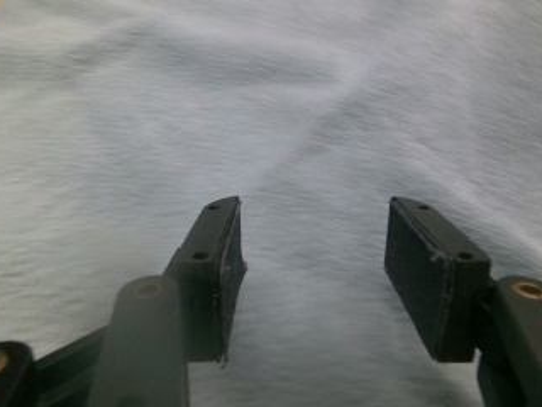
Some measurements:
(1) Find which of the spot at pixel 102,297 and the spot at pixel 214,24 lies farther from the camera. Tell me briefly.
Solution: The spot at pixel 214,24 is deeper.
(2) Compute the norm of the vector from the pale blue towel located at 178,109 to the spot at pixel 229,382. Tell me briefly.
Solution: Best guess: 0.120 m.
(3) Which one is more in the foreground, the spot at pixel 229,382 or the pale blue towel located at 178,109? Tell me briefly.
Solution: Going with the spot at pixel 229,382.
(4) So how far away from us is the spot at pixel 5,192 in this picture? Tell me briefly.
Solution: 0.162 m or so.
